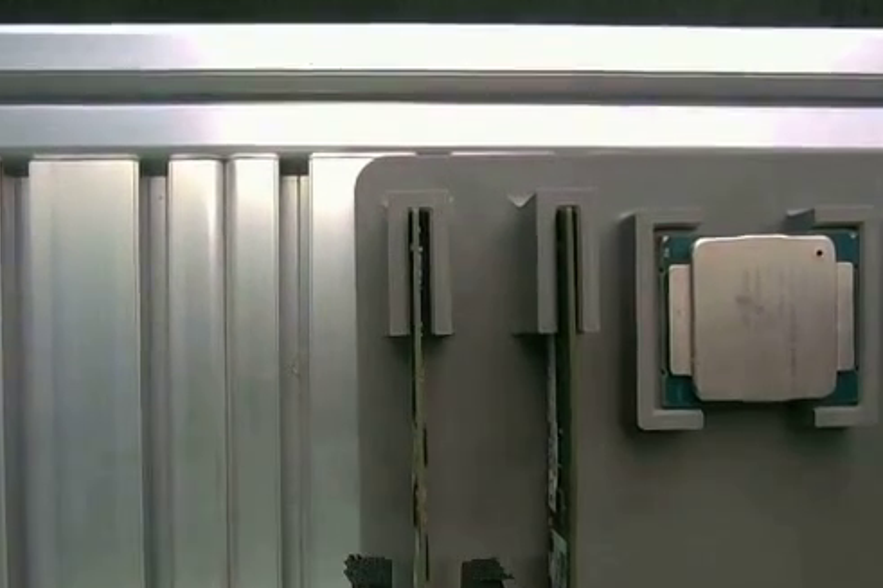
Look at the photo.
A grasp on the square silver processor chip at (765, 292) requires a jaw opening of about 38 mm.
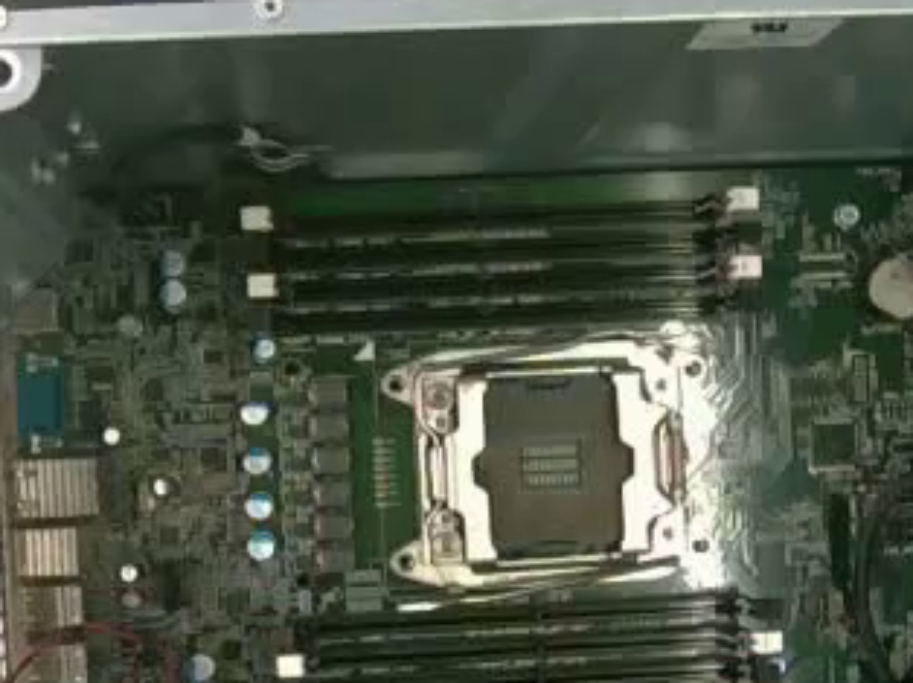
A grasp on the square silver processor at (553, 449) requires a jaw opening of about 83 mm.
